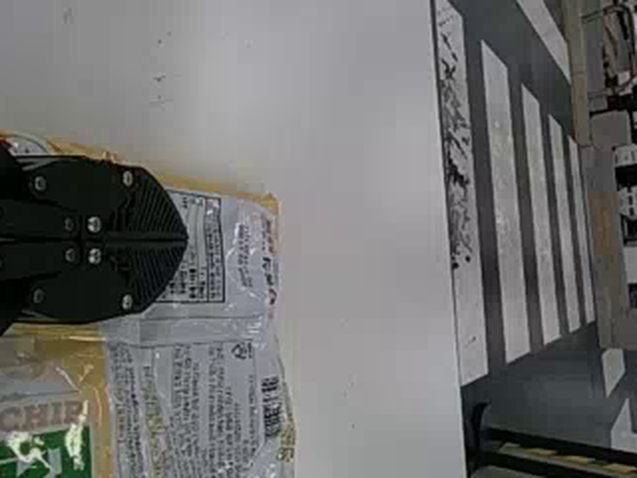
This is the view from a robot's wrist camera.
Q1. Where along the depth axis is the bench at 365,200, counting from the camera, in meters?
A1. Around 0.410 m.

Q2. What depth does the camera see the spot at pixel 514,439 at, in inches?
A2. About 91.4 in from the camera.

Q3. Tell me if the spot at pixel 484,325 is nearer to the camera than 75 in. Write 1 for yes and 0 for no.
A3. 0

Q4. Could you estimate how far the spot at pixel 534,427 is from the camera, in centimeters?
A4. Maybe 315.1 cm.

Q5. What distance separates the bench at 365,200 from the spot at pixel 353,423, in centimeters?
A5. Straight line: 19.8 cm.

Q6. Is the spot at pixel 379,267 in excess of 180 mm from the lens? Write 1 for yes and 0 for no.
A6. 1

